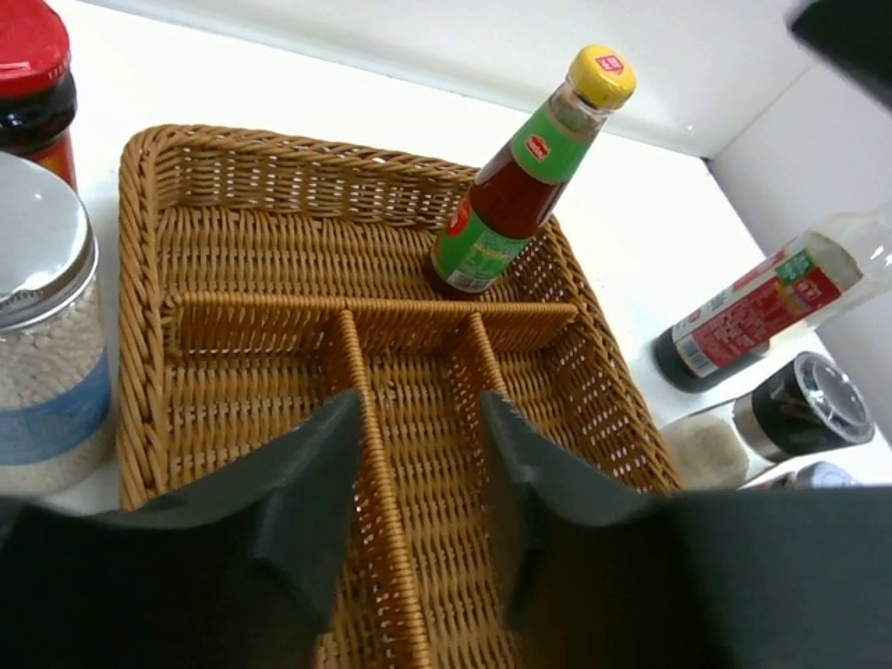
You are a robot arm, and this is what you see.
Operator: how far is the silver-capped jar seen at [57, 428] off the gripper centerline, left or right?
(A) 13.6 centimeters right
(B) 13.6 centimeters left
Robot: (B) 13.6 centimeters left
Operator: how much to nudge the hand left or right for the wicker tray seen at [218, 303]
(A) 10.0 centimeters left
(B) 10.0 centimeters right
Robot: (A) 10.0 centimeters left
Operator: In the direction the gripper is pointing, how far off is the wicker tray?
(A) 9.8 centimeters
(B) 2.0 centimeters
(C) 4.5 centimeters
(D) 21.4 centimeters
Robot: (A) 9.8 centimeters
